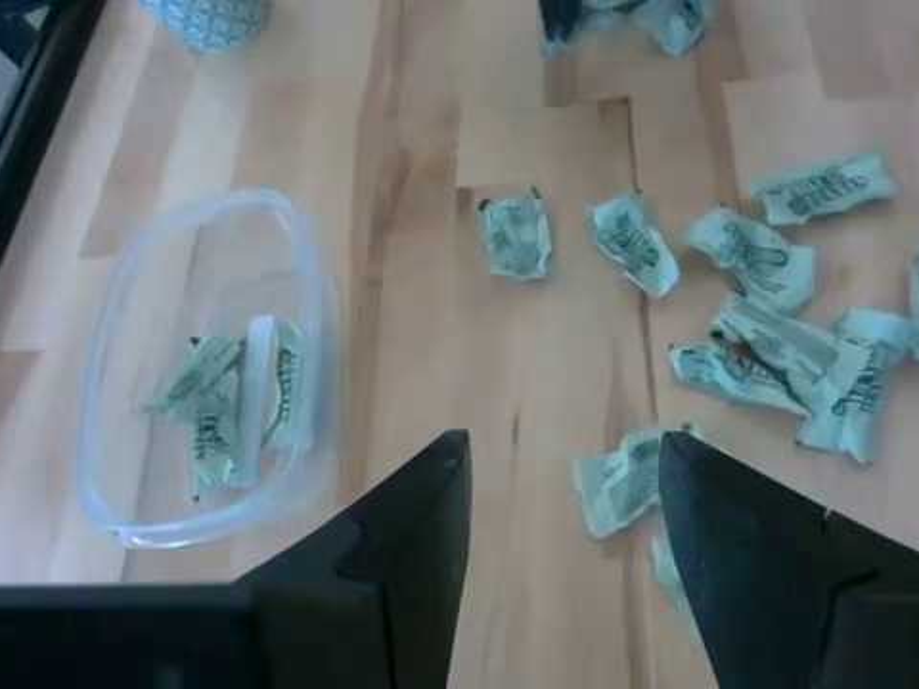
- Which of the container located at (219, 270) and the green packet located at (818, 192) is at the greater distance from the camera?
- Comparing the green packet located at (818, 192) and the container located at (219, 270), the more distant object is the container.
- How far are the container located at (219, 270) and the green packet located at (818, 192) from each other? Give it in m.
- The container located at (219, 270) and the green packet located at (818, 192) are 0.284 m apart.
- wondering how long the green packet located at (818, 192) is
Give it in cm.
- In the real world, the longest dimension of the green packet located at (818, 192) is about 5.1 cm.
